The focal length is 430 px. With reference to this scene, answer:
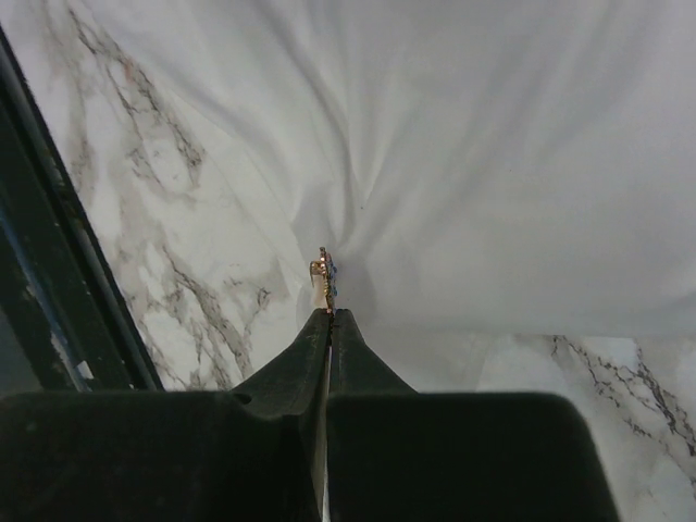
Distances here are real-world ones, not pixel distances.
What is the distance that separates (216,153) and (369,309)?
122 millimetres

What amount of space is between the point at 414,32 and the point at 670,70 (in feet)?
0.313

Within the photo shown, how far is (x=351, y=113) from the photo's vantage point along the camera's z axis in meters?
0.198

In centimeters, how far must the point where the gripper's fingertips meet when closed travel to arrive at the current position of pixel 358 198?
7.7

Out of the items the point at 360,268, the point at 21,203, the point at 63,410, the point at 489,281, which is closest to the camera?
the point at 63,410

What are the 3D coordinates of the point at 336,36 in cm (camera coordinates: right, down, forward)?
(-0.7, -10.3, 19.2)

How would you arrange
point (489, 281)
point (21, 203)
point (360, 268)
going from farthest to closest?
1. point (21, 203)
2. point (360, 268)
3. point (489, 281)

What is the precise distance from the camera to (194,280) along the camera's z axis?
275 mm

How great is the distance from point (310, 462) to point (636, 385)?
0.589 feet

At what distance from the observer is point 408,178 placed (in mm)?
193

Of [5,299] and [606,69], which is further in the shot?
[5,299]

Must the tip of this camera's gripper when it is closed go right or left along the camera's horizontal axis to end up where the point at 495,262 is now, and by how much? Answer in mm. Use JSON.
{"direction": "right", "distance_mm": 70}

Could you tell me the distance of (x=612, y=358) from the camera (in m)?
0.184

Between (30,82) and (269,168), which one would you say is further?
(30,82)

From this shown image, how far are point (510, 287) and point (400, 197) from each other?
0.208ft

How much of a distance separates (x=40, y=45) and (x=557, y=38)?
1.002ft

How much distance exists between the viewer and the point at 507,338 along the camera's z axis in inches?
7.90

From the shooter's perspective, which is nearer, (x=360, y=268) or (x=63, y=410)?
(x=63, y=410)

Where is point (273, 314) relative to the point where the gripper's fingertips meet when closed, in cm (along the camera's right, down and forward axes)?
(-4.0, 1.1, 10.7)

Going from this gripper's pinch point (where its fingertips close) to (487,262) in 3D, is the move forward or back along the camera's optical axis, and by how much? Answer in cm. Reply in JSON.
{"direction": "forward", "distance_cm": 4.1}

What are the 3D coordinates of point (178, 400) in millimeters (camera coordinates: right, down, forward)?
(-14, 11, 34)

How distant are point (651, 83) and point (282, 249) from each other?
180 millimetres

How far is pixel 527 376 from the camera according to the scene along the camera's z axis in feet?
0.663

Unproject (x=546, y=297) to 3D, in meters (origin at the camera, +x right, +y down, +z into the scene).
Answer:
(0.085, 0.015, 0.185)

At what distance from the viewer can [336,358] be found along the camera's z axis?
0.100 m

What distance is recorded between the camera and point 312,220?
8.51 inches

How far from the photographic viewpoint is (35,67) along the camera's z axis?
0.921 feet
